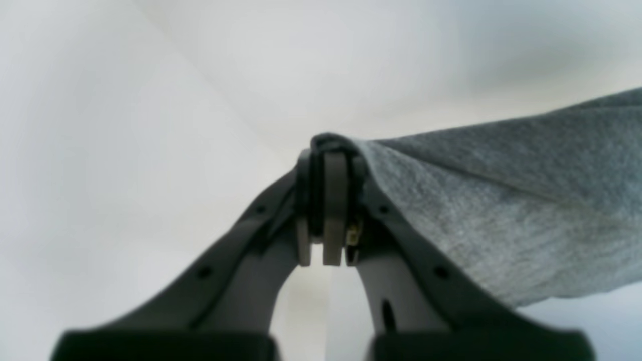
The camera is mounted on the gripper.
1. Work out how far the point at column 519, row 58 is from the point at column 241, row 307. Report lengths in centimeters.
65.9 centimeters
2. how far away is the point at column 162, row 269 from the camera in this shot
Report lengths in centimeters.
52.2 centimeters
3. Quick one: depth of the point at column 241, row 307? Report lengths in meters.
0.066 meters
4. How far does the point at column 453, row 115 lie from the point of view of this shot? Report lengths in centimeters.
65.9 centimeters
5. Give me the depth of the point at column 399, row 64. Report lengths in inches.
21.9 inches
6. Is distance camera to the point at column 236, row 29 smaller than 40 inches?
yep
